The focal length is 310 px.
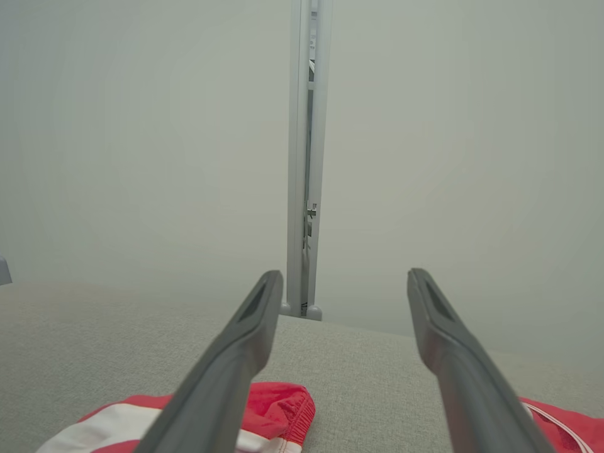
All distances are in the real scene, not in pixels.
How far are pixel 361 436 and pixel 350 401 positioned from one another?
4.2cm

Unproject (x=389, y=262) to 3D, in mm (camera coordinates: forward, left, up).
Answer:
(675, -195, -81)

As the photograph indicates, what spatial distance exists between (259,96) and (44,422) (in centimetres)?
61.1

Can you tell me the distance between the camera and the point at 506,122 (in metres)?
0.55

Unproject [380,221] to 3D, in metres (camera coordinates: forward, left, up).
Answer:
(0.663, -0.169, 0.010)

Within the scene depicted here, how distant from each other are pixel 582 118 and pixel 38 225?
134.4 cm

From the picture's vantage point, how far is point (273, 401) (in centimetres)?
24.8

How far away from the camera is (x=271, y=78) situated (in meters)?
0.66

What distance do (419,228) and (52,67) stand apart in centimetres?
94.3

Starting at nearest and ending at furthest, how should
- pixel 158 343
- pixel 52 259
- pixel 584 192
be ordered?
pixel 158 343, pixel 584 192, pixel 52 259

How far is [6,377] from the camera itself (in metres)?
0.32

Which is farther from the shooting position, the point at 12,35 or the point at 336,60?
the point at 12,35

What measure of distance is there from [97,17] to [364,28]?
1.948 ft

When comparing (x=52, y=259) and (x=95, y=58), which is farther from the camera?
(x=52, y=259)

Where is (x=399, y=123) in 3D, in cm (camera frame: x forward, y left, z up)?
(61.0, -19.2, 20.2)

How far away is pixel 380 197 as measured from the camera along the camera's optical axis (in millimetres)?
652

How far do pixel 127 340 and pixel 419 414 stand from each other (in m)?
0.34

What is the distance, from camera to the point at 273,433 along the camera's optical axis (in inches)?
7.89

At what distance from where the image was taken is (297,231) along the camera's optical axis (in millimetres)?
725

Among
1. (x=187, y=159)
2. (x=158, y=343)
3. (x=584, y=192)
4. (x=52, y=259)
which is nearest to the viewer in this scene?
(x=158, y=343)

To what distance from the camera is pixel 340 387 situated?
0.31 m

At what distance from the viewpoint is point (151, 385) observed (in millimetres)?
312

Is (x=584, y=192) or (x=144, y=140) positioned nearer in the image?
(x=584, y=192)
